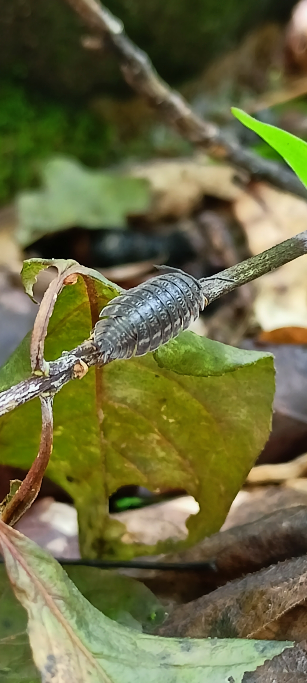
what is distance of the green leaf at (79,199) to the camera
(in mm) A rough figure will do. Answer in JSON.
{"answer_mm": 214}

